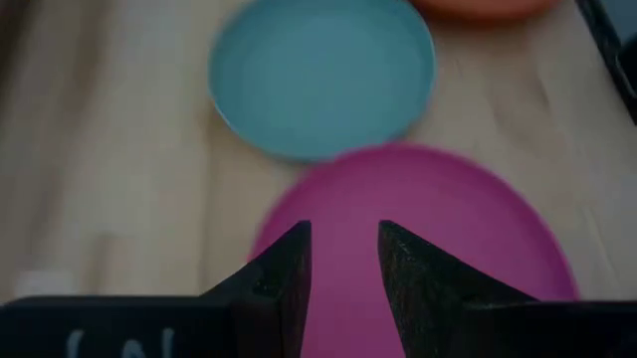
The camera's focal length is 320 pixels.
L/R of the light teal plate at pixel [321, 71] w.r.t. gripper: left
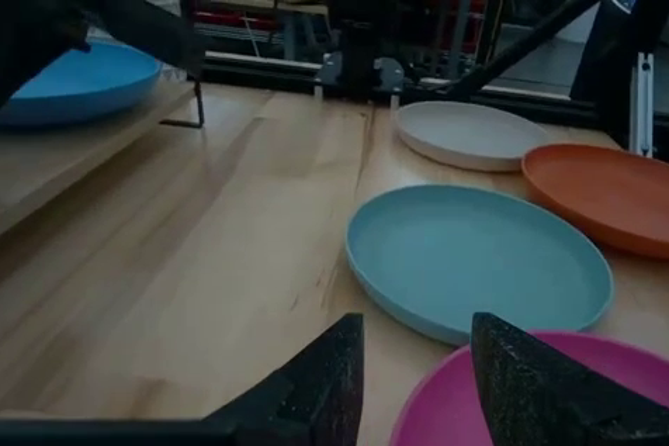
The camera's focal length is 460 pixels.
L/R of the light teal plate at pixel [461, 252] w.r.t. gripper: right
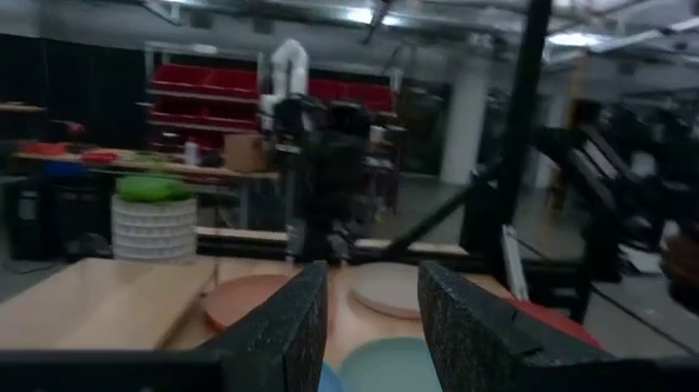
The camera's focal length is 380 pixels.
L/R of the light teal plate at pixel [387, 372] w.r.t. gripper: right
